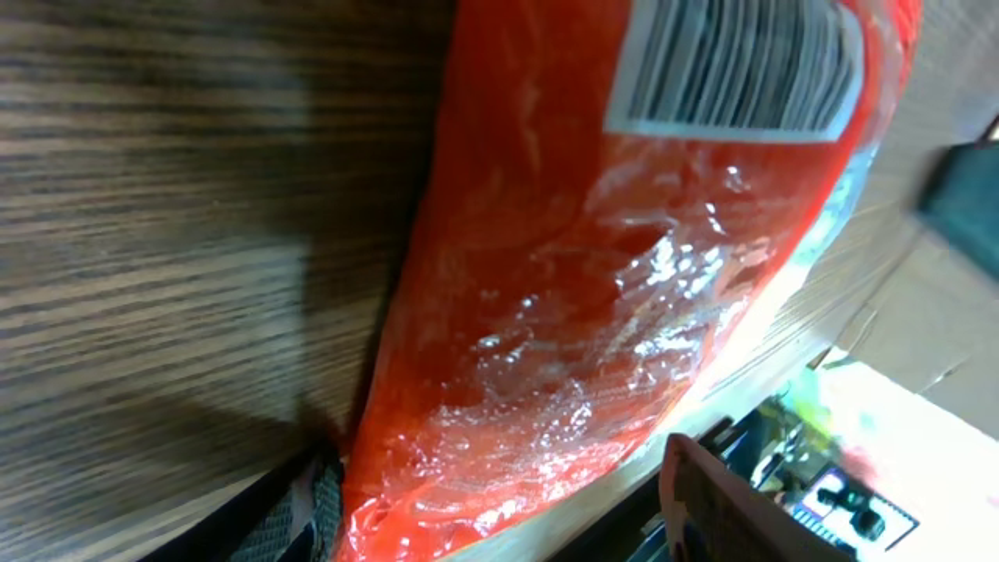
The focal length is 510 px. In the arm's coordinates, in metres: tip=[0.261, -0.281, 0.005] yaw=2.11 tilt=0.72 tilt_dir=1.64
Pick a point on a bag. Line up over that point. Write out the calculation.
Bag: at (593, 314)
Where the gripper would land: (488, 450)
Offset right in the picture: about 0.018 m
Offset up in the picture: about 0.031 m
Picture right, in the arm's axes = (cos(yaw), sin(yaw)) = (cos(2.11), sin(2.11)) = (-0.513, 0.858)
Picture up, in the arm's axes = (-sin(yaw), cos(yaw)) = (-0.858, -0.513)
Move = offset right * picture right + offset up * picture up = 0.018 * (-0.513, 0.858) + 0.031 * (-0.858, -0.513) = (-0.036, 0.000) m
New position = tip + move = (0.261, -0.281) + (-0.036, 0.000) = (0.225, -0.281) m
Length of the move = sqrt((-0.036)^2 + 0.000^2) = 0.036 m
Lined up before the move (within 0.02 m)? 0.036 >= 0.02, so no
